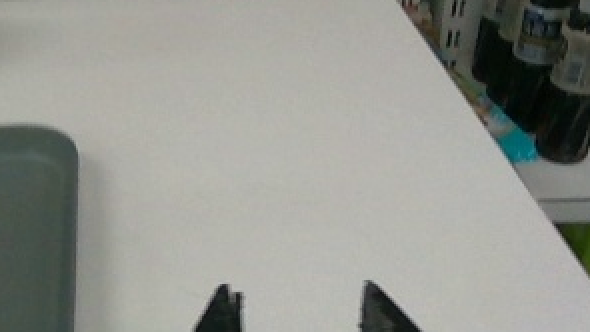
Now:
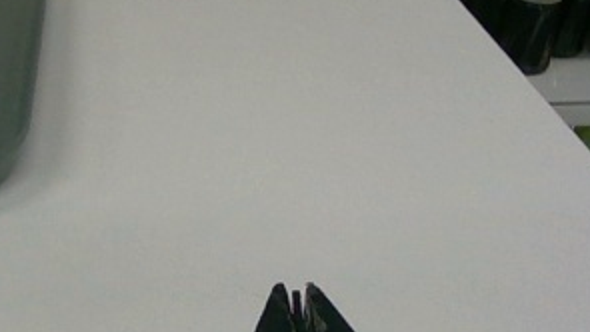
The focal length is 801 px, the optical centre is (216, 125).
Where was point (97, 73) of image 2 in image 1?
[138, 323]
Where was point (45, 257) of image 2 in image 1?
out of view
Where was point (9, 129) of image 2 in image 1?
out of view
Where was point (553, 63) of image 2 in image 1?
out of view
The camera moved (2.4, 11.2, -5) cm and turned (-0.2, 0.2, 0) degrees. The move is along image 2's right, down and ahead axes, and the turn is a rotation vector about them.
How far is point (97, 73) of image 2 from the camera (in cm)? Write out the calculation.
In image 1: (138, 323)
Lens distortion: small
Corrected for the turn = (138, 323) rotated by (0.2, -0.2, 0) degrees = (135, 320)
Shift in y = 320 - 73 = 247 px
Pixels from centre = 320 - 125 = 195 px
Depth = (focal length * move down - pixels from centre * move ahead) / shift = (801 * 11.2 - 195 * (-5)) / 247 = (8971.2 - (-975)) / 247 = 9946.2 / 247 = 40.3 cm
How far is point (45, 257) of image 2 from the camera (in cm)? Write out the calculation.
In image 1: out of view, so can't triangulate
Estimated depth ~ 27.9 cm
